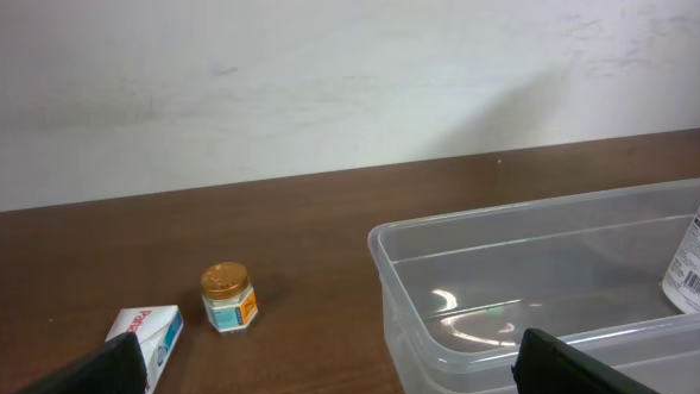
In the camera image, which way does the gripper travel when it goes straight from the bottle @ (x=687, y=280) over to the jar: right or left?
left

Suppose I flip the picture like a mirror. Where does the jar land relative to the bottle @ (x=687, y=280): right or left?
right

